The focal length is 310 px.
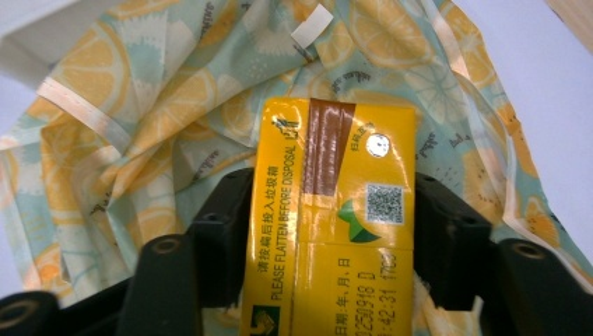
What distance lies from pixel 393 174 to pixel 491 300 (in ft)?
0.110

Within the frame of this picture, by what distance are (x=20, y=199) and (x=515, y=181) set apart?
0.847ft

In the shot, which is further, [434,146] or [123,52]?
[434,146]

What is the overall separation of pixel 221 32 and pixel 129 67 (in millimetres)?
43

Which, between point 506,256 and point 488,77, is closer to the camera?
point 506,256

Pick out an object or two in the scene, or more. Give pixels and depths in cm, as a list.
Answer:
- carton (336, 231): 7.2 cm
- bag (161, 105): 13.0 cm

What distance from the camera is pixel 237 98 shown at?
160mm

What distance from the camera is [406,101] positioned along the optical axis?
16.2 cm

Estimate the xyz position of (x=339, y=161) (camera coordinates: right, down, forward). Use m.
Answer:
(0.011, -0.002, 0.075)

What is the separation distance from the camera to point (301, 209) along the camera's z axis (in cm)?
7.3

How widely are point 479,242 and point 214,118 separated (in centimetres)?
13.3

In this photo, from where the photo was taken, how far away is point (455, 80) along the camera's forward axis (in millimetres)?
162

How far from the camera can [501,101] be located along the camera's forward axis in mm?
170

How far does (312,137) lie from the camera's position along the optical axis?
0.076 metres

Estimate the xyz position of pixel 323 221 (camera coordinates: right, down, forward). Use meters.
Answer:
(0.007, 0.013, 0.072)

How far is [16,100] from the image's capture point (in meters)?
0.172

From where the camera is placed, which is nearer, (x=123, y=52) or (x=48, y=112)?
(x=123, y=52)

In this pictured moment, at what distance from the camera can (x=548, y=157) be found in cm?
20.4
